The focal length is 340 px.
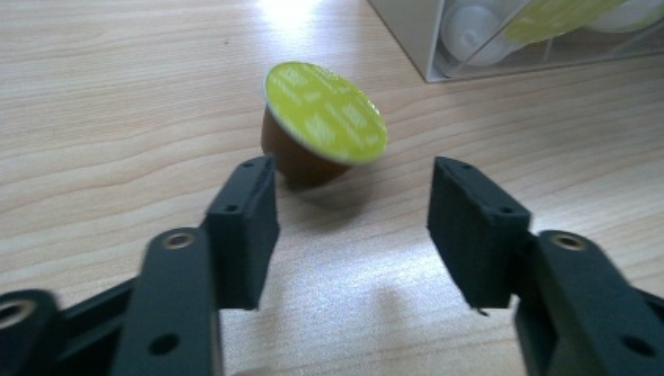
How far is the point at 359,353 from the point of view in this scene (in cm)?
11.1

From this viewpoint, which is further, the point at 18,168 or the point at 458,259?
the point at 18,168

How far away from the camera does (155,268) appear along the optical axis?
63mm

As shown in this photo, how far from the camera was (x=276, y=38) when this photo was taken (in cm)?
21.7

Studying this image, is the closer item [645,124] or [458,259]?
[458,259]

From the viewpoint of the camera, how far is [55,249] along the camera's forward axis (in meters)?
0.126

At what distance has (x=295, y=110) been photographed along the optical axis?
11.8 centimetres

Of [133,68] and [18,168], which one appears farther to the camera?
[133,68]

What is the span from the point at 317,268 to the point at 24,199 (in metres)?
0.123

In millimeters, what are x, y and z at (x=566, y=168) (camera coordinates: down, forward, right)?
(-9, 165, 116)

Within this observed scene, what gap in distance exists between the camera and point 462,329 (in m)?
0.117

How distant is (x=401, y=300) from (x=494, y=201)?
5.8 centimetres

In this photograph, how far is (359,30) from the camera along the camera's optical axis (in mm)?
229

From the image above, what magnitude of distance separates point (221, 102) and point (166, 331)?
148 mm

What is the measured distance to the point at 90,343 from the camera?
2.38 inches

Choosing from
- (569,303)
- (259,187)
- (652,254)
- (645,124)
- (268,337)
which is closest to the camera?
(569,303)

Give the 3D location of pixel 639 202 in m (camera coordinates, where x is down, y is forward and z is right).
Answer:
(0.007, 0.155, 0.142)

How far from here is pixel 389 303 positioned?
121 mm

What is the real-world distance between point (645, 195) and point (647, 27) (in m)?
0.100

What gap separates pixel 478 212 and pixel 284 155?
0.239 feet

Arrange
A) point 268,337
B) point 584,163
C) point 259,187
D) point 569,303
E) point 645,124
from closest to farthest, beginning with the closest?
1. point 569,303
2. point 259,187
3. point 268,337
4. point 584,163
5. point 645,124

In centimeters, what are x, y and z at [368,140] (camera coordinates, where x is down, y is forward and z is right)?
(-1.8, 12.9, 1.5)

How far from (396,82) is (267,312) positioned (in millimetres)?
145
